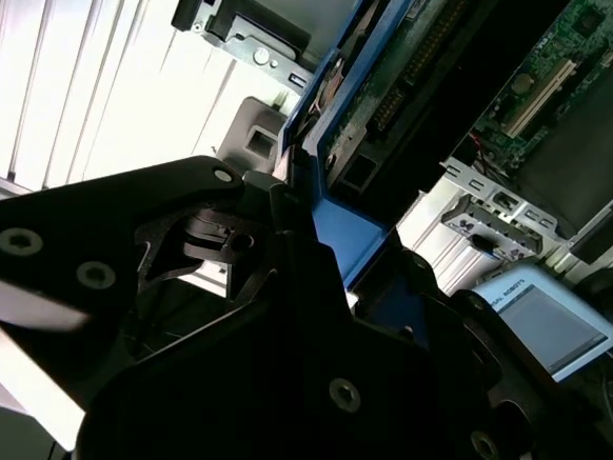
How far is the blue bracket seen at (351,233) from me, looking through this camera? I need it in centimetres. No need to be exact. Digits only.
13
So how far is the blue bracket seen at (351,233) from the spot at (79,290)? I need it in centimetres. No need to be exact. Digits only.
8
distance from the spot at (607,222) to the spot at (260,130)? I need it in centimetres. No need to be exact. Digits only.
31
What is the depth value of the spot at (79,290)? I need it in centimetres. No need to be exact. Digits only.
6
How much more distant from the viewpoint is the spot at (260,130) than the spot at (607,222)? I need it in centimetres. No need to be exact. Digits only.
9
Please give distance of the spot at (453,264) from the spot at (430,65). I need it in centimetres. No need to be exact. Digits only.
48
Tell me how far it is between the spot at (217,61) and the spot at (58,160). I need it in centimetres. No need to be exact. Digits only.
23
